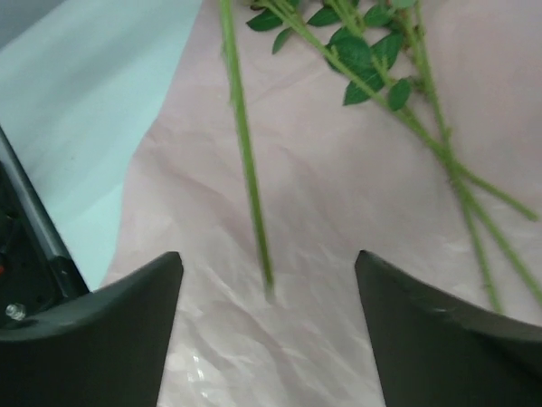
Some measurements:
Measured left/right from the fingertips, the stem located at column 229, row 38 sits 4.2 centimetres left.
